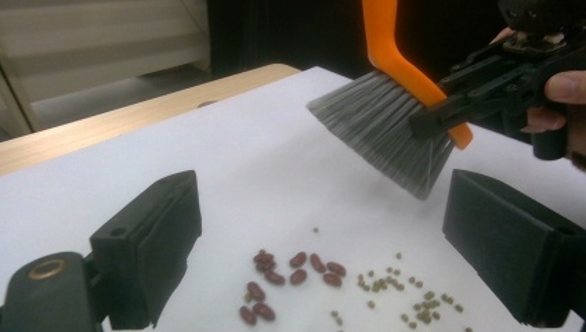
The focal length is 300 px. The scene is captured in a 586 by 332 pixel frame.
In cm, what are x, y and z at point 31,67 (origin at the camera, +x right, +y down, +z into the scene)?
(-97.5, -36.9, 110.8)

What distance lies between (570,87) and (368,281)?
192 millimetres

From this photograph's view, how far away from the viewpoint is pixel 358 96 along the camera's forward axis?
0.232 m

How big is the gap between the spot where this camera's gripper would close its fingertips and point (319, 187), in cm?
20.8

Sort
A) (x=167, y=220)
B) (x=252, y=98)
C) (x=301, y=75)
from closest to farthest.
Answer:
(x=167, y=220), (x=252, y=98), (x=301, y=75)

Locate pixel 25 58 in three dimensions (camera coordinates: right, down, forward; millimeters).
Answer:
(-977, -392, 1088)

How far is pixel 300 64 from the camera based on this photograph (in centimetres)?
126.0

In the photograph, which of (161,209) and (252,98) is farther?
(252,98)

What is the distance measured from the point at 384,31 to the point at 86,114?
160.3cm

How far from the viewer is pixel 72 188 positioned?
278 millimetres

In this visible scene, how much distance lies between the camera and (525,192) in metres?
0.354

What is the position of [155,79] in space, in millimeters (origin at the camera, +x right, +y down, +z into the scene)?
(-799, -503, 1733)

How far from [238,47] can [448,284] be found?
146.0 cm

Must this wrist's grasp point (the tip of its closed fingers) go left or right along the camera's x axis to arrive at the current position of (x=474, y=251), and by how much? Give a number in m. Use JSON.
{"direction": "right", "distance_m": 0.040}

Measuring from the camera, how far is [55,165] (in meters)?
0.298

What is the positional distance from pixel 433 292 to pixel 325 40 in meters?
1.030

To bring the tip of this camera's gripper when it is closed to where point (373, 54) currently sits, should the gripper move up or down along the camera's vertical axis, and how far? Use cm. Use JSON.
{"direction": "up", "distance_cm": 9.0}

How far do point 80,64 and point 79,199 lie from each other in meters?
1.258

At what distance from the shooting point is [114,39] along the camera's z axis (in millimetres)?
1270

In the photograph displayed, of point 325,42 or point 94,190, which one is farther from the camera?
point 325,42

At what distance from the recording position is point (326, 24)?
3.516 ft

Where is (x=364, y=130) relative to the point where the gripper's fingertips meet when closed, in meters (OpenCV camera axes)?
(0.046, -0.035, 0.123)

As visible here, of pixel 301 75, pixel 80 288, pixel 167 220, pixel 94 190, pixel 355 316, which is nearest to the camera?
pixel 80 288

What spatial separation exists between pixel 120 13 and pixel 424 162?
4.722ft

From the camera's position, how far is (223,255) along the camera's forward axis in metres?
0.242

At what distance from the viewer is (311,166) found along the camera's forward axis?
13.66 inches

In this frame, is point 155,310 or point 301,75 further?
point 301,75
